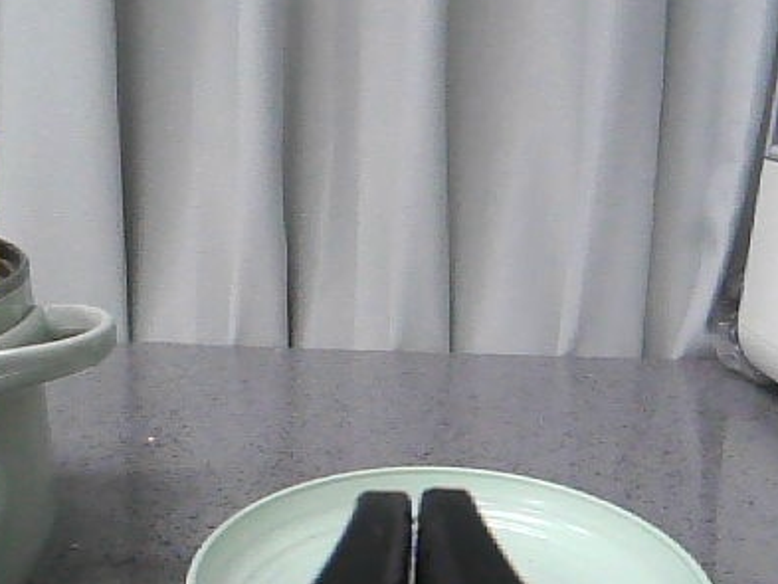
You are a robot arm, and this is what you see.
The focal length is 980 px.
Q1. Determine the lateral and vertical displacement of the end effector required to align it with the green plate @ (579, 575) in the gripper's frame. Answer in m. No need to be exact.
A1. Shift 0.07m to the right and 0.18m down.

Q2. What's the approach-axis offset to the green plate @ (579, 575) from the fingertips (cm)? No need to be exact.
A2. About 25cm, forward only.

